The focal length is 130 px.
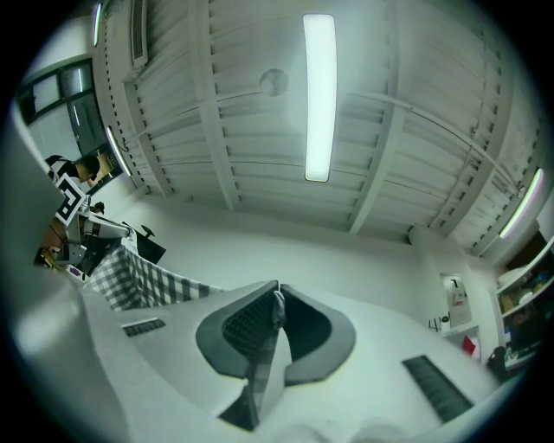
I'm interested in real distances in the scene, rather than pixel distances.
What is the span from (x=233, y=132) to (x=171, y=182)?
1.914 meters

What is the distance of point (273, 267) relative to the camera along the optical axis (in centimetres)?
122.5

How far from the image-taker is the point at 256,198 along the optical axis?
180.1cm

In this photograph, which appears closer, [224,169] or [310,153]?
[310,153]

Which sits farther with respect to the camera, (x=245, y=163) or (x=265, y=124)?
(x=245, y=163)

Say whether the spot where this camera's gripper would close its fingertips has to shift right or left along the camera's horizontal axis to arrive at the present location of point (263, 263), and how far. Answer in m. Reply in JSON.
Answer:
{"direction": "left", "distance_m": 0.140}

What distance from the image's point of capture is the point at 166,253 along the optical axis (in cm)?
134.2

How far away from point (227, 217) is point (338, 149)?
160.2 cm

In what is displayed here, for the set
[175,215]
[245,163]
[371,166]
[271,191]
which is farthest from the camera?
[175,215]

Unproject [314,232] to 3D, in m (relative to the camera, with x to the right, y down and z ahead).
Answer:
(0.438, 0.146, 1.531)

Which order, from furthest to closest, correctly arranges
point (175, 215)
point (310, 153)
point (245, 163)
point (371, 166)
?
point (175, 215) → point (245, 163) → point (371, 166) → point (310, 153)

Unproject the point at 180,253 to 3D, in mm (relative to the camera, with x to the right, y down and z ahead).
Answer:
(-1186, 411, 1342)

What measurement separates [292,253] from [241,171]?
1162 mm

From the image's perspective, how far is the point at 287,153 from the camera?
1249mm

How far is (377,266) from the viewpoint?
114.4 centimetres

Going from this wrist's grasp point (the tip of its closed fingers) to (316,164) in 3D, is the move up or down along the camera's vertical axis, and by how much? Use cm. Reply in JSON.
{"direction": "up", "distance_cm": 45.0}

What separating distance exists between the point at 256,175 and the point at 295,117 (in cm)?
78.6

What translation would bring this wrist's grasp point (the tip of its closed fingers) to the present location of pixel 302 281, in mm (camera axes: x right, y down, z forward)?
(228, 507, 1006)

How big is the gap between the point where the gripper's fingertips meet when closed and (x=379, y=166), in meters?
1.289

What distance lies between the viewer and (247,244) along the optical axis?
144.2 centimetres

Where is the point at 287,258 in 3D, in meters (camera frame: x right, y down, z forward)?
(0.098, 0.389, 1.298)

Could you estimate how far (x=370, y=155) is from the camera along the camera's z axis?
3.295 feet

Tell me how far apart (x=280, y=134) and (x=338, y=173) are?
2.321 feet

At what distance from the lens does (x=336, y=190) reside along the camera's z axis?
137.0 cm

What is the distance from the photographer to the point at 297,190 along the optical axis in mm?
1523

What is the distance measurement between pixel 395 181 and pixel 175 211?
3178 mm

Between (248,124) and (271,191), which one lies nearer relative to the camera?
(248,124)
